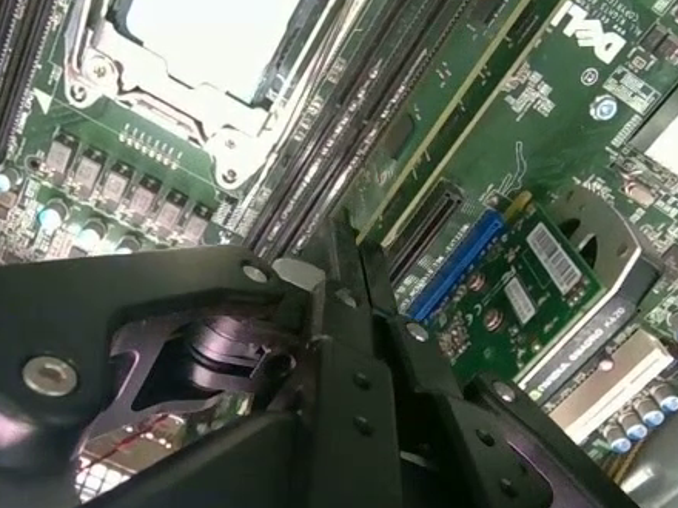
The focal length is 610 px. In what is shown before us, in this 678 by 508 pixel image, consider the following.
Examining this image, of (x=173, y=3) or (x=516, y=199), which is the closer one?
(x=173, y=3)

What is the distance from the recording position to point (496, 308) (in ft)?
0.62

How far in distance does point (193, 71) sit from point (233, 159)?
3.2cm

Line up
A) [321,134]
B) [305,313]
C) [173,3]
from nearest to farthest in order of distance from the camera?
[305,313], [173,3], [321,134]

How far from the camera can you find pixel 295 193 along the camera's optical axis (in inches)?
8.46

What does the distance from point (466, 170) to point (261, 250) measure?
7.8 centimetres

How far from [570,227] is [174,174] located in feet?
0.43

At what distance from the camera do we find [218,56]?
0.19 m

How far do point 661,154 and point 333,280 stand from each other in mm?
127

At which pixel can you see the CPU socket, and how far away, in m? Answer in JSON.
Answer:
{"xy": [221, 10], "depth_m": 0.182}

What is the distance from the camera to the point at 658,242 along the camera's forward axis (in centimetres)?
22.6

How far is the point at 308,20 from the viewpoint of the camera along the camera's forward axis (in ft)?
0.61

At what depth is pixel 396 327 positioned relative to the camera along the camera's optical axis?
0.442ft

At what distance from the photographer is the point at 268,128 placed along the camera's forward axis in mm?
202

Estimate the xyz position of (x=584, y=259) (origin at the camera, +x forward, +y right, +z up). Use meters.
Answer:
(0.172, 0.067, -0.002)

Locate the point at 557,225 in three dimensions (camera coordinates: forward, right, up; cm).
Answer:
(18.5, 6.4, 0.8)

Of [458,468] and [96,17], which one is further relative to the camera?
[96,17]

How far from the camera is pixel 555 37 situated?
19.3 centimetres
